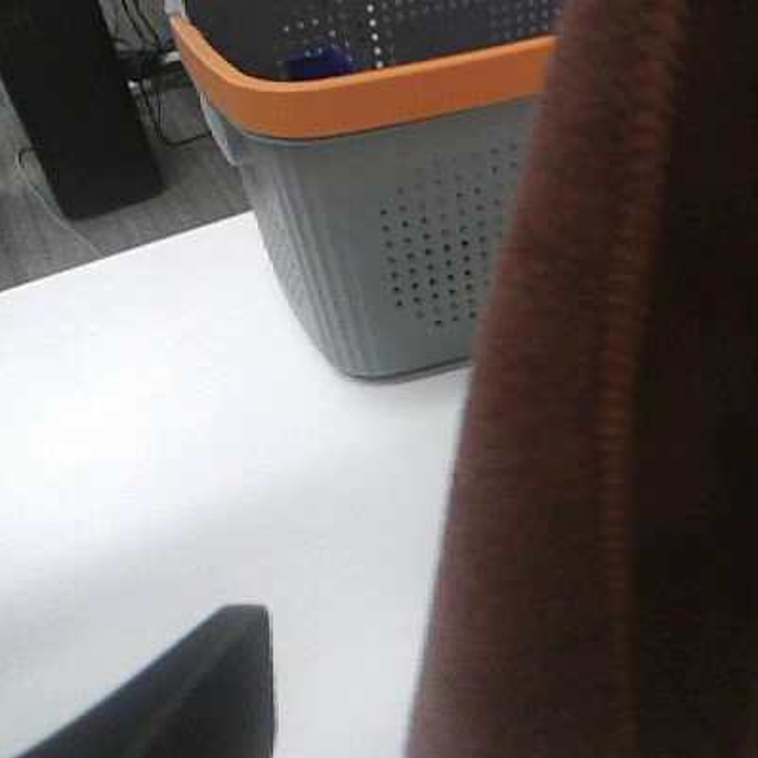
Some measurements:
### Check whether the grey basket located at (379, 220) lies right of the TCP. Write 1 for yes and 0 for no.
0

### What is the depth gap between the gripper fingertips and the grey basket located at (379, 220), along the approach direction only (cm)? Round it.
29 centimeters from the fingertips.

